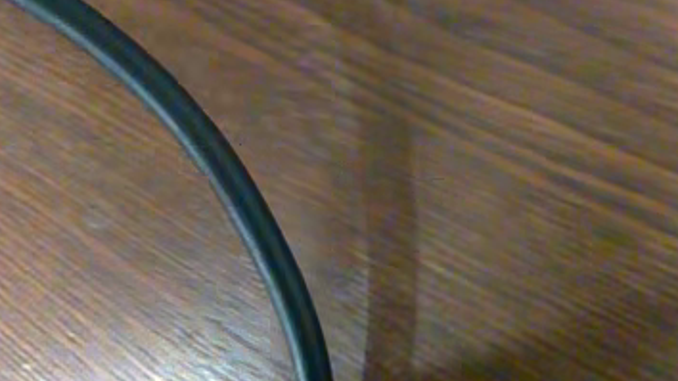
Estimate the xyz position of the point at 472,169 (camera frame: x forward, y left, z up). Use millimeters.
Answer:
(94, -20, 3)

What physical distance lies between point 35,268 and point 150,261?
0.03 m

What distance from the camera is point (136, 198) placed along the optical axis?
12.1 centimetres

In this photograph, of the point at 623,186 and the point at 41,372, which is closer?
the point at 623,186

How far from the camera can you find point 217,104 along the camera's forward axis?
114 mm

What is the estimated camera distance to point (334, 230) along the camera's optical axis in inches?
4.05

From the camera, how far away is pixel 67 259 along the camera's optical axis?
12.8cm

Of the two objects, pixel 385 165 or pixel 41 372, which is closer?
pixel 385 165

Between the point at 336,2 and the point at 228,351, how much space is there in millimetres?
63

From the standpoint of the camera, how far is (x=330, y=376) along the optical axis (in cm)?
9.5

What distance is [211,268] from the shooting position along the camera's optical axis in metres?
0.11

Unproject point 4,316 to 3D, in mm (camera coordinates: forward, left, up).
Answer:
(136, 75, -28)

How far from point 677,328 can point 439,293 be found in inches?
1.28

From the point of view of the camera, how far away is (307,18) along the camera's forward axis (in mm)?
106

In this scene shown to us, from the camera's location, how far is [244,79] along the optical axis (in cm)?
11.1

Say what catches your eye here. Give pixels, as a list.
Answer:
- black cable strand [200,152]

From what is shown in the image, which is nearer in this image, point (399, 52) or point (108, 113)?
point (399, 52)
